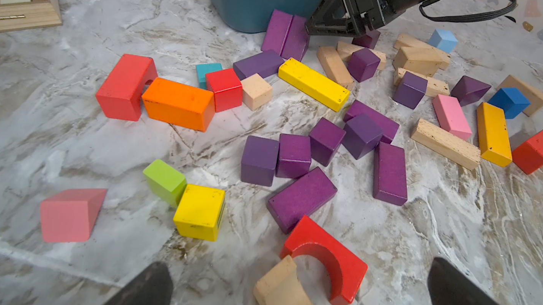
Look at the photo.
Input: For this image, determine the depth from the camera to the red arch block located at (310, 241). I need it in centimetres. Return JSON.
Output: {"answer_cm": 18.3}
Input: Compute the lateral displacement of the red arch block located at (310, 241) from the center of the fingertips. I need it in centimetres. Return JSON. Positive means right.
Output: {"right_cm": 0.7}
